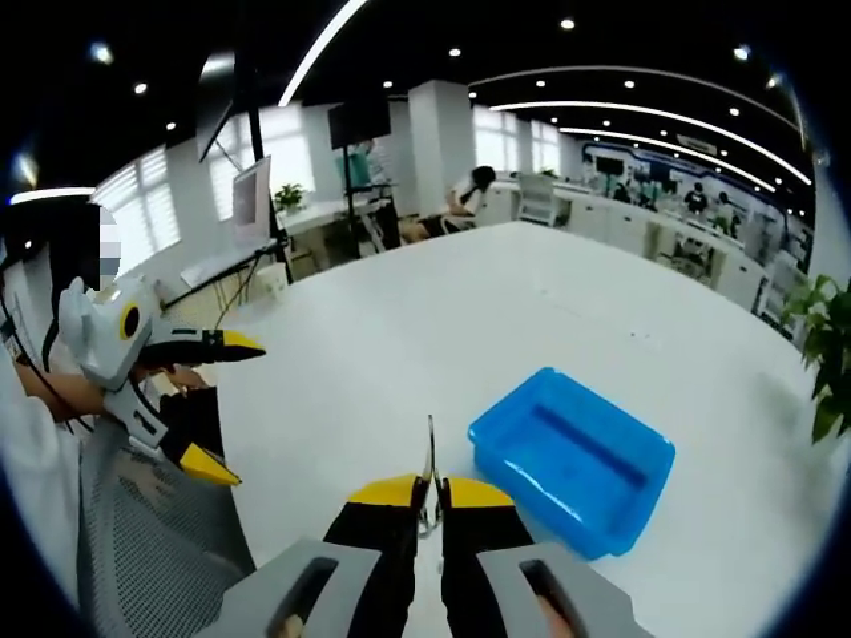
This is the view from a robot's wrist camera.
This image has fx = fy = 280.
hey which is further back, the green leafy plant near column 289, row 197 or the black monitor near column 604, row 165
black monitor
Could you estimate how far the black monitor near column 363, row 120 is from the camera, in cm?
137.2
